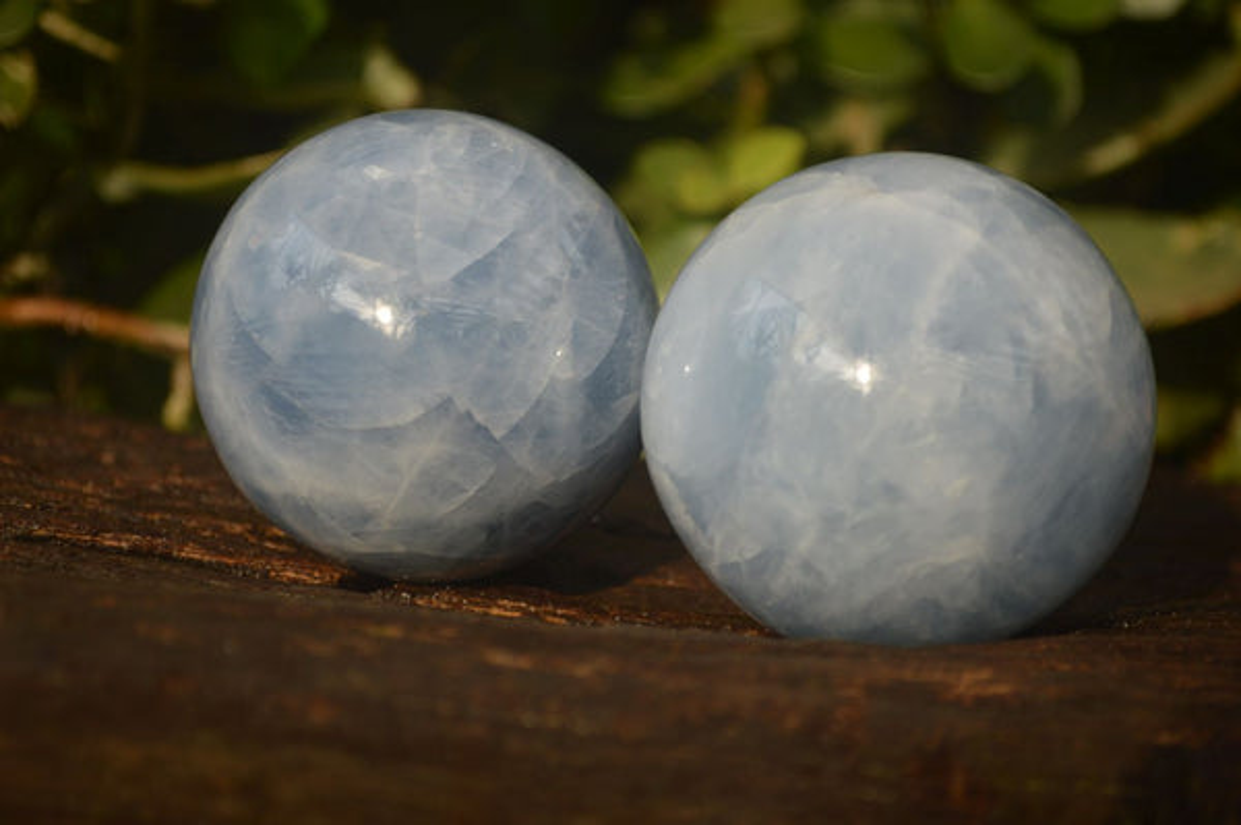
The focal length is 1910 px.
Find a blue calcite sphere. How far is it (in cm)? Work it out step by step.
Position in the image: (898, 402)
Edges: (646, 381), (1151, 422)
Apparent size = sqrt((1151 - 646)**2 + (422 - 381)**2) = 507 px
True size ~ 6.5 cm
Distance from the camera = focal length * true size / apparent size = 1910 * 6.5 / 507 = 24.5 cm
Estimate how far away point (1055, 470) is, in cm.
24.5
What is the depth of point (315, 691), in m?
0.219
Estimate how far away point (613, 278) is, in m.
0.269
